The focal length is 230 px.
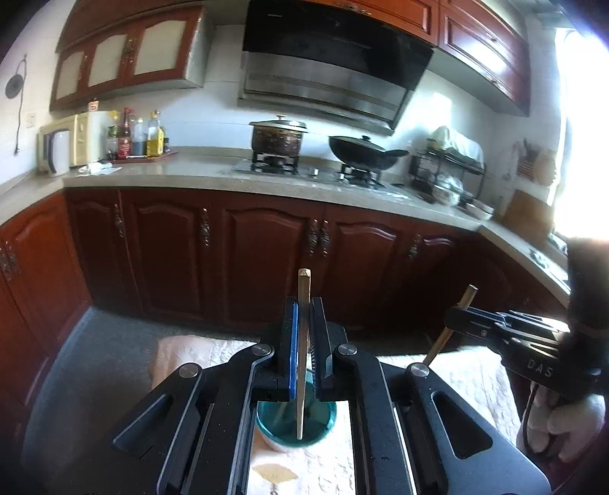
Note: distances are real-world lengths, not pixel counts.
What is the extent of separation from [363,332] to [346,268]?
0.462m

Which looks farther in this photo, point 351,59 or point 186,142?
point 186,142

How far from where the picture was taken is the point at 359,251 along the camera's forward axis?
91.5cm

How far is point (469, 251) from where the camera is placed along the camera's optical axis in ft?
3.155

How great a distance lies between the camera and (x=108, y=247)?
31.03 inches

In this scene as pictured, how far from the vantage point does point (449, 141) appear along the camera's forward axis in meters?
1.033

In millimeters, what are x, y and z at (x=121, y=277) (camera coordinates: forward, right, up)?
(868, -849, -133)

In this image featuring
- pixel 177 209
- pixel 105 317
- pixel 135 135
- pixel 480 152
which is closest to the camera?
pixel 177 209

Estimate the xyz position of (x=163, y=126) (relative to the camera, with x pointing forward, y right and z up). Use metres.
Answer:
(1.059, -0.802, 0.717)

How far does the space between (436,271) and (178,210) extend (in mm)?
1156

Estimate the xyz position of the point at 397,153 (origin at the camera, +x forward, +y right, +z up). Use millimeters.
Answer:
(737, 343, 340)

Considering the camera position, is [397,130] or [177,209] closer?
[177,209]

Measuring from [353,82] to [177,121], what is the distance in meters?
0.984

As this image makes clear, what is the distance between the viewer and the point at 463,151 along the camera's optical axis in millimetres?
1054

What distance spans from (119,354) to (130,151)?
1.005m

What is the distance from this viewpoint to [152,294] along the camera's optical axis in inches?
36.85

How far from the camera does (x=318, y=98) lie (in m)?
1.049

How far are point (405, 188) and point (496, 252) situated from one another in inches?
22.53

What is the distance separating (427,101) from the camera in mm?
1096

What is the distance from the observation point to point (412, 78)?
854 mm

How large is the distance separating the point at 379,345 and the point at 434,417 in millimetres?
1273

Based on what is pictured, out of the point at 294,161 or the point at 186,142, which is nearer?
the point at 294,161

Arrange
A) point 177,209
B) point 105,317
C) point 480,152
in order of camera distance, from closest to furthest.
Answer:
point 177,209
point 105,317
point 480,152
